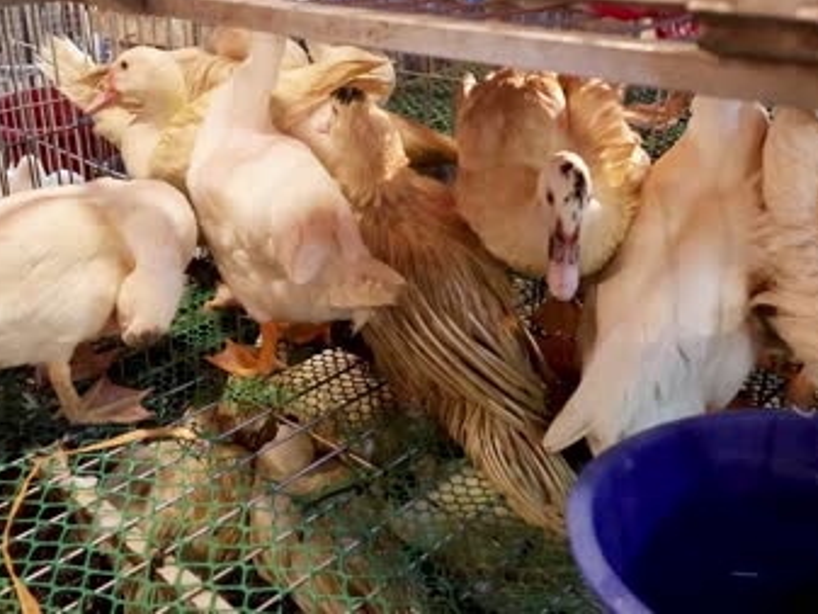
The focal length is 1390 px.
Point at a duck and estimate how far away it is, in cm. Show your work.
Position in the image: (447, 316)
Endpoints: (341, 93), (554, 530)
Span in pixels = sqrt((554 - 341)^2 + (530 - 93)^2) = 486 px
Real span ≈ 50.6 cm
Distance from the camera = focal length * real span / span in pixels = 1390 * 50.6 / 486 = 144.7 cm
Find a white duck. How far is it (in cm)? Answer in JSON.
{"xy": [18, 292], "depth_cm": 144.7}
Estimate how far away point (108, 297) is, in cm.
148.3
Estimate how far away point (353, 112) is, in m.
1.57
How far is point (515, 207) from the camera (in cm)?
142.5
